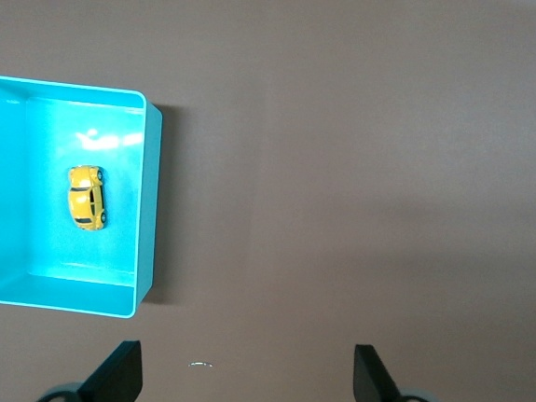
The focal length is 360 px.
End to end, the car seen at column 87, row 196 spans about 10.3 cm.
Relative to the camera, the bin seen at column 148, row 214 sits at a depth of 55.7 cm.
